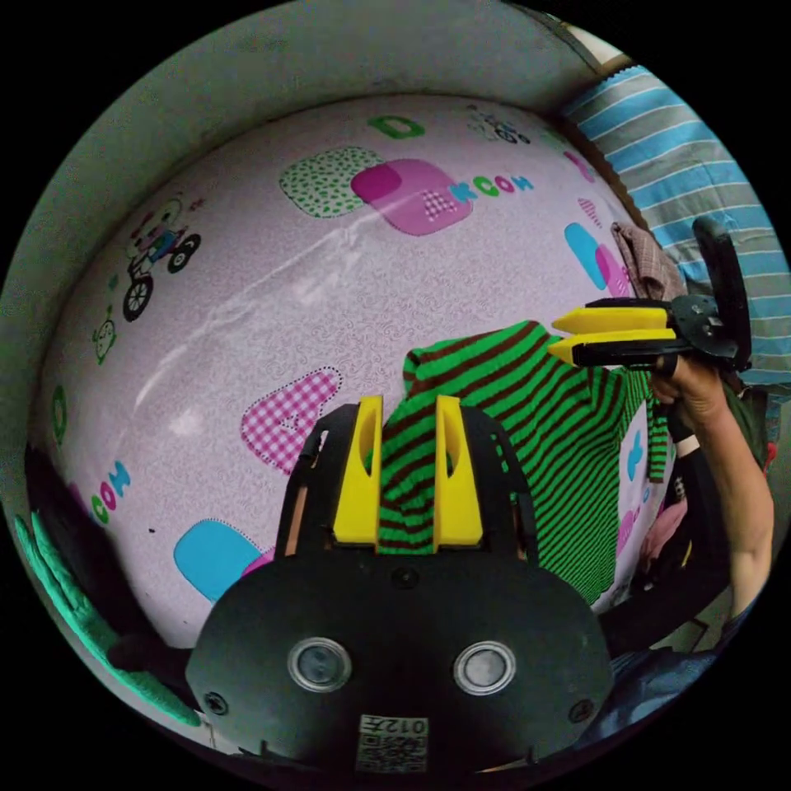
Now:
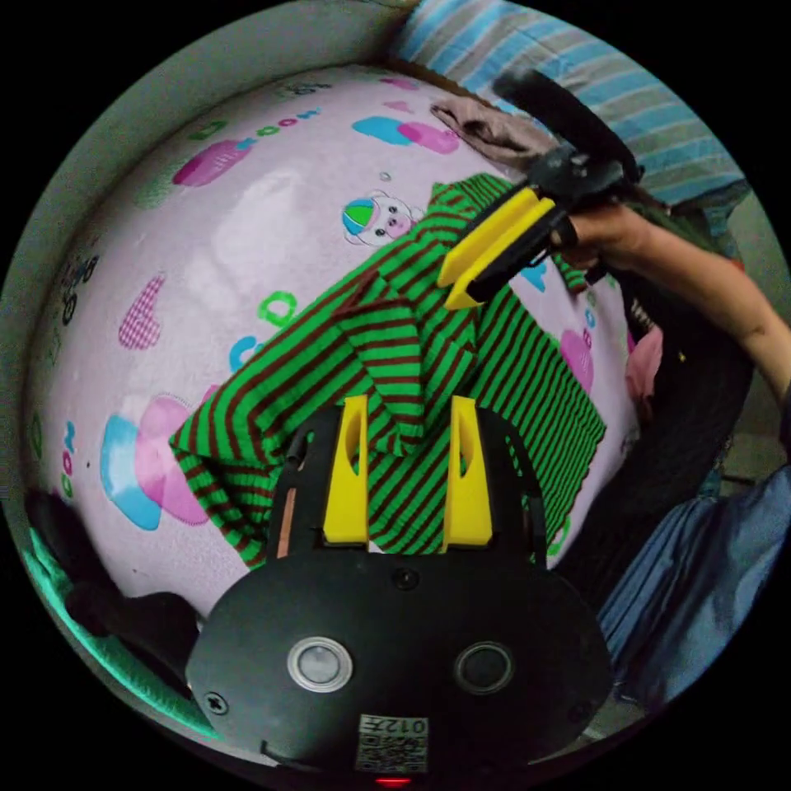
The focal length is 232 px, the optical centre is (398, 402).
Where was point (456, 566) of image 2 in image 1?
on the gripper
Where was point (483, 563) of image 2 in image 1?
on the gripper
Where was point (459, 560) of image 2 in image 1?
on the gripper
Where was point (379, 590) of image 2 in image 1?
on the gripper
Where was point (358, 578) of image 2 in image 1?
on the gripper
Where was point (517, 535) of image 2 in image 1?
on the gripper
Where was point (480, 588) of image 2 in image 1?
on the gripper
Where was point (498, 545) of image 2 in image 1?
on the gripper
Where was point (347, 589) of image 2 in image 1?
on the gripper
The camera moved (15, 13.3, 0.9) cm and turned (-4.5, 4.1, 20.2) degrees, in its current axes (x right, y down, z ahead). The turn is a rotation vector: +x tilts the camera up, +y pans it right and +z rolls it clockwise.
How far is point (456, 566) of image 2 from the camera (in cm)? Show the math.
Match in image 1: it moves with the camera, so can't triangulate
Depth ≈ 4.8 cm
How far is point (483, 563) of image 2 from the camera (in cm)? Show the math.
Match in image 1: it moves with the camera, so can't triangulate
Depth ≈ 4.8 cm
